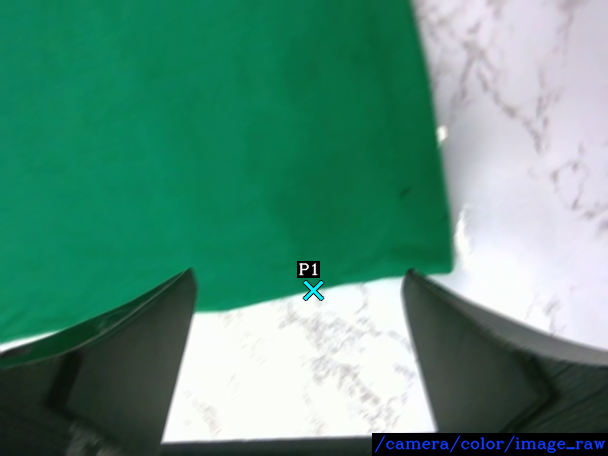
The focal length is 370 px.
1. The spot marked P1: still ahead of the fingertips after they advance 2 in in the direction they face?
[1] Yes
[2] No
2
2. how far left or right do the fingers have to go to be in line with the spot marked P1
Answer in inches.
Right: 0.3 in
